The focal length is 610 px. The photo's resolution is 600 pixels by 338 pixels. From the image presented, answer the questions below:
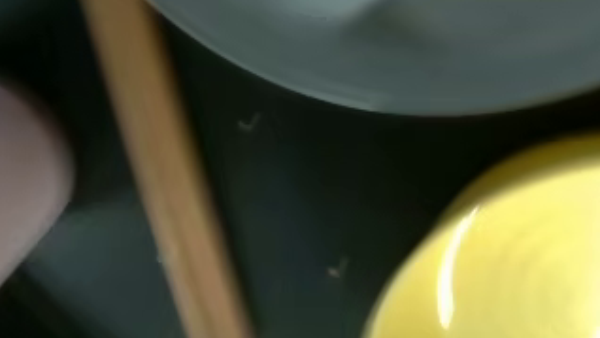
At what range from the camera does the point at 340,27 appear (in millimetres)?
160

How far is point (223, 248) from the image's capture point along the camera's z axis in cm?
20.4

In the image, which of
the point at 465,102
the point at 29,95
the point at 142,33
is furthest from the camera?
the point at 29,95

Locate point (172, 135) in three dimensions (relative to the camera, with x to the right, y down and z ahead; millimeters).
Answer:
(-38, -10, 186)

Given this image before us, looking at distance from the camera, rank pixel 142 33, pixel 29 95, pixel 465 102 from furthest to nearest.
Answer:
pixel 29 95 → pixel 142 33 → pixel 465 102

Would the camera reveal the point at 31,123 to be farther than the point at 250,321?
No

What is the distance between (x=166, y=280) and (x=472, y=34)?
131 millimetres

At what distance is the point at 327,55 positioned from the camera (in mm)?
156

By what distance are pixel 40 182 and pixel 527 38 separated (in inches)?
5.49

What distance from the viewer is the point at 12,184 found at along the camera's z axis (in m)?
0.169

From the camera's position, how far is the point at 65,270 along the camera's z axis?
0.740 ft

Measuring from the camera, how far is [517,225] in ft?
0.552

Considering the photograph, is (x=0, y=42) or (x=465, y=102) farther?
(x=0, y=42)

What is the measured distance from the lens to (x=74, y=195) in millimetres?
210

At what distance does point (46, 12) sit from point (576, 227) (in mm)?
164

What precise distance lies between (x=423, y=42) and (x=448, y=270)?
2.66 inches

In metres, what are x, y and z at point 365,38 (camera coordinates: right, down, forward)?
(0.017, -0.033, 0.157)

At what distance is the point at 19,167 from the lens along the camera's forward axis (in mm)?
173

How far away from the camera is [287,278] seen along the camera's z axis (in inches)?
7.94

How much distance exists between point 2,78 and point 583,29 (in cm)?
16.9

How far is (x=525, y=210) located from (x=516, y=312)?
0.034m

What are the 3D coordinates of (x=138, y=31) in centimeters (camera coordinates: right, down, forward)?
(-4.5, -3.8, 17.4)
